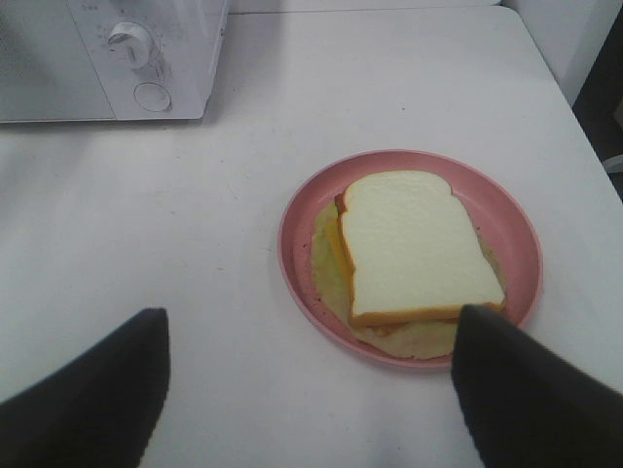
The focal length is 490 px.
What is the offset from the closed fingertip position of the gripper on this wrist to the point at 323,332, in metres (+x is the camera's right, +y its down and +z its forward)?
(0.009, 0.054, 0.231)

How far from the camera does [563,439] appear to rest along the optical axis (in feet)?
0.25

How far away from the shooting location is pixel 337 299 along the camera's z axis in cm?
37.5

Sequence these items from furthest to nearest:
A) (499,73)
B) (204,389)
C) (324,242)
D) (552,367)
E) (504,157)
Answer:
1. (499,73)
2. (504,157)
3. (324,242)
4. (204,389)
5. (552,367)

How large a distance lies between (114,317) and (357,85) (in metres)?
0.37

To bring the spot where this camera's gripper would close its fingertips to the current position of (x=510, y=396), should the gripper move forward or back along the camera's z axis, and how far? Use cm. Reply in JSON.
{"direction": "back", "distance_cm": 2.7}

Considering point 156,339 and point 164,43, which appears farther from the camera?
point 164,43

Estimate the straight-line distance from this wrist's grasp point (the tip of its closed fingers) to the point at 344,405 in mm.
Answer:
245

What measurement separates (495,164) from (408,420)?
0.894 feet

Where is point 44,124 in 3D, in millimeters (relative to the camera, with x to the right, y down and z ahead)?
(-297, -101, 546)

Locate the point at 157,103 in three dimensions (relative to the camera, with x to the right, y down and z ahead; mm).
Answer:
(-158, -115, 503)

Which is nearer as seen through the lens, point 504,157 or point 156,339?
point 156,339

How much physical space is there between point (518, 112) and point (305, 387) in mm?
381

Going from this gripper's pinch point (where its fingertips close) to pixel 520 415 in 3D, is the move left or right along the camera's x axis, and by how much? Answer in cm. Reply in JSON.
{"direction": "right", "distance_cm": 3.8}

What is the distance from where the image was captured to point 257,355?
0.37 meters

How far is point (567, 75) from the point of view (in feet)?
1.86

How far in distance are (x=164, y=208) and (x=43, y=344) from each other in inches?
5.97

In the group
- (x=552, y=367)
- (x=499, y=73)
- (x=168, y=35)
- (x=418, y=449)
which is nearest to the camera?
(x=552, y=367)

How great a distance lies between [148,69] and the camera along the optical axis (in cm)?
47.2

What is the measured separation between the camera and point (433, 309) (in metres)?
0.33

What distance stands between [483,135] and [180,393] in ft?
1.26

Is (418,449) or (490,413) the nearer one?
(490,413)

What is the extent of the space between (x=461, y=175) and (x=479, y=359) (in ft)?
1.17

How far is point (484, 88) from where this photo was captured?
0.57 metres

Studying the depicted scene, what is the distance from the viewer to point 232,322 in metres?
0.39

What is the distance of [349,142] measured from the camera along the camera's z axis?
513 mm

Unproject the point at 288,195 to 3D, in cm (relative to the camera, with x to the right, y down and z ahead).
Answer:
(-2.1, -1.9, 46.8)
